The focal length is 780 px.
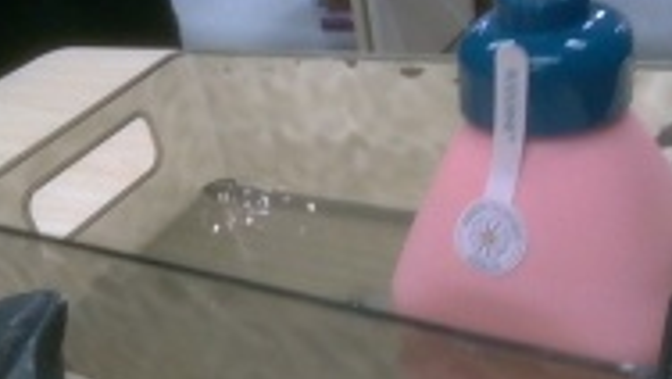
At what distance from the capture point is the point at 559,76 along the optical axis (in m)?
0.168

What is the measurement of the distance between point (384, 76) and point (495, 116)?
0.174 m

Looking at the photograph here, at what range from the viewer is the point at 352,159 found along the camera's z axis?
37.7 cm

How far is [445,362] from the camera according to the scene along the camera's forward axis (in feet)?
0.620

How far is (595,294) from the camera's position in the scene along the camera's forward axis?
0.576ft

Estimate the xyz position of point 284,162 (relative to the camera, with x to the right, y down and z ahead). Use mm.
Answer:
(-27, -13, 398)

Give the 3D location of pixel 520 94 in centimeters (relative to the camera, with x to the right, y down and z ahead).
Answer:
(3.8, -1.9, 17.0)

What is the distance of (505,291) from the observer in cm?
18.1

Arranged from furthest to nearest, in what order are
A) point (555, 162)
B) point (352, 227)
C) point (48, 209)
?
point (48, 209) → point (352, 227) → point (555, 162)

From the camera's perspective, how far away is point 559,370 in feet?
0.565

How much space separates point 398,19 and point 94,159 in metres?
1.408

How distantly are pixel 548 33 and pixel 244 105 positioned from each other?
9.37 inches

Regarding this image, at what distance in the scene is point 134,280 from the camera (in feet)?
0.787

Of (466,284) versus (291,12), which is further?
(291,12)

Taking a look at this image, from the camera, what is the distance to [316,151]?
0.385 meters

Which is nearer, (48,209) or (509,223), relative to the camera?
(509,223)

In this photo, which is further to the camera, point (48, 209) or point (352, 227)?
point (48, 209)

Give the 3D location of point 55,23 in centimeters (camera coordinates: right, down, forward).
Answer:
(-54.3, -31.8, 150.8)

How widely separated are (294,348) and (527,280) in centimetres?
7.1

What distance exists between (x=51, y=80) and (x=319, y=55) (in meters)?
0.349

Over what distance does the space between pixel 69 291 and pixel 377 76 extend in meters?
0.162

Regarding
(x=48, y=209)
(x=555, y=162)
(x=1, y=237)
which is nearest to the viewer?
(x=555, y=162)

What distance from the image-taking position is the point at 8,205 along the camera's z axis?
0.313 meters
